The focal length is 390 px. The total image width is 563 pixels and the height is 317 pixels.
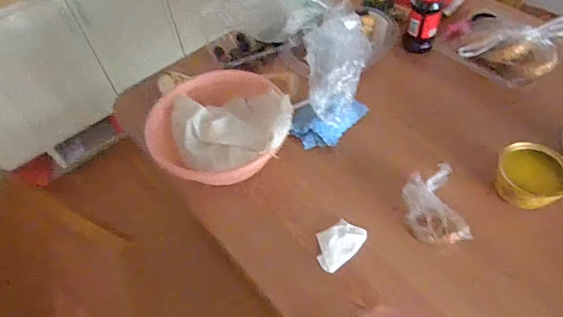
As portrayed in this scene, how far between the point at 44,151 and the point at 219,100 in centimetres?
109.3

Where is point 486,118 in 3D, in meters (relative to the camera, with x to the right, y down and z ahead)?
(0.385, -0.076, 0.725)

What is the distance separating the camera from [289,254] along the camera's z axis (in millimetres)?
583

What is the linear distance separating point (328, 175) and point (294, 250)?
5.74 inches

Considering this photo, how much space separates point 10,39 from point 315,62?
1.03 m

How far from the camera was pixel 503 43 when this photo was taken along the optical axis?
2.326 feet

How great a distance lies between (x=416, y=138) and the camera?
26.48 inches

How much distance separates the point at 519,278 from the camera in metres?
0.56

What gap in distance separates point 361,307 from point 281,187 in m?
0.23

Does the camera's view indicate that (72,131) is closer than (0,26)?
No

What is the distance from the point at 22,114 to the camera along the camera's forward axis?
135.1 cm

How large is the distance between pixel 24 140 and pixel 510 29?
1.52 metres

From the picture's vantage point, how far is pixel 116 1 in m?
1.27

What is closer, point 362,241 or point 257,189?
point 362,241

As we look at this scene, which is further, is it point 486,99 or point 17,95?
point 17,95

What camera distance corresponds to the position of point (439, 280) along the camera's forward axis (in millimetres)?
563

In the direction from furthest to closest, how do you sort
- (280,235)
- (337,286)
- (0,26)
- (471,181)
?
(0,26)
(471,181)
(280,235)
(337,286)

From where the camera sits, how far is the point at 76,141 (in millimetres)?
1525

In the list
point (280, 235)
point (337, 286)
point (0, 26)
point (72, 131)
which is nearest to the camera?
point (337, 286)

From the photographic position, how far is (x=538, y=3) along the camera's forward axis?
1.40m

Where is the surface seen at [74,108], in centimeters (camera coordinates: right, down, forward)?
(-77.5, -18.6, 144.9)

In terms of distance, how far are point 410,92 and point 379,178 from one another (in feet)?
0.81

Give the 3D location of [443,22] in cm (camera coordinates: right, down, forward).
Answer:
(36.1, -30.3, 86.4)
